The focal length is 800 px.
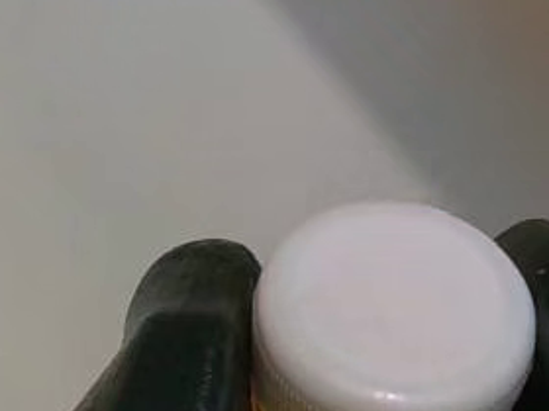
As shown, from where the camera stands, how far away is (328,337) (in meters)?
0.071

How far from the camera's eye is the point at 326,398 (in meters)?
0.068

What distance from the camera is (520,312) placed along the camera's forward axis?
7.3 cm

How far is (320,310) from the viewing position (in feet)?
0.239

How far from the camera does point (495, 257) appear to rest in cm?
7.6

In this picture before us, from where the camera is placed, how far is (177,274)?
0.262 ft

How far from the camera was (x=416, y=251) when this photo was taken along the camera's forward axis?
0.077m

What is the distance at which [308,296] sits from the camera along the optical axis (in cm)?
7.4

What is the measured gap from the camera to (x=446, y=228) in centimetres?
8.0
